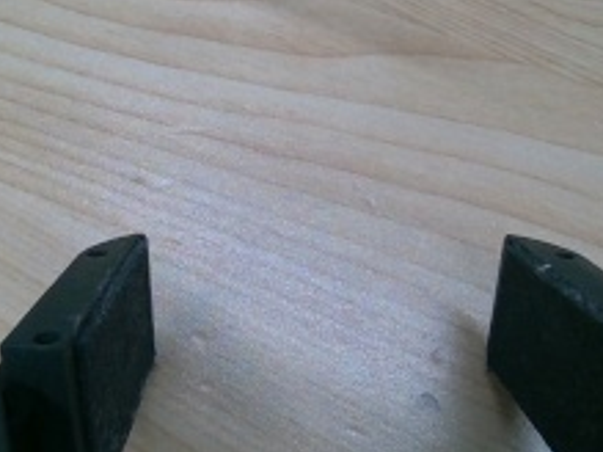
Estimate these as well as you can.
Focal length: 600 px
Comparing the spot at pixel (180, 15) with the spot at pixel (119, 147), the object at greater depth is the spot at pixel (180, 15).
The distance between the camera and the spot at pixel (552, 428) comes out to 77 mm.
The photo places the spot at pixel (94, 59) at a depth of 141 mm.
